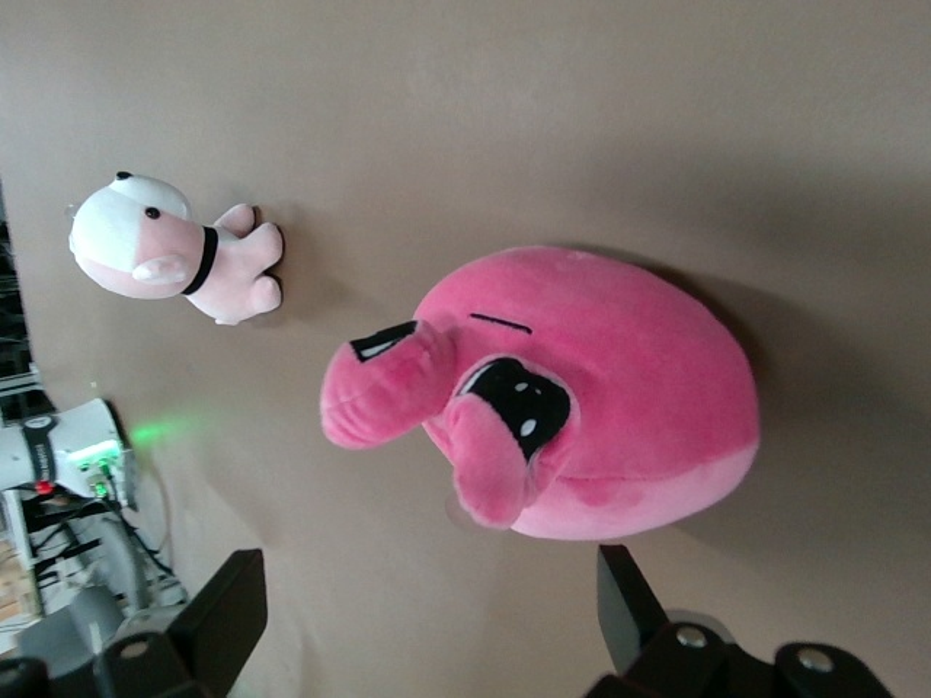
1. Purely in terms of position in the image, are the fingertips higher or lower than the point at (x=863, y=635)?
In the image, the fingertips appear higher than the point at (x=863, y=635).
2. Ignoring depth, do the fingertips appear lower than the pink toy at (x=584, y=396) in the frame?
Yep.
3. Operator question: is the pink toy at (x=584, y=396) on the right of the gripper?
yep
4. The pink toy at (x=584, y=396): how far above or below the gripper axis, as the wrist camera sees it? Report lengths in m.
0.037 meters up in the wrist view.
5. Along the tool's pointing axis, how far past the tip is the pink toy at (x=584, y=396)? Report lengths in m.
The pink toy at (x=584, y=396): 0.054 meters.
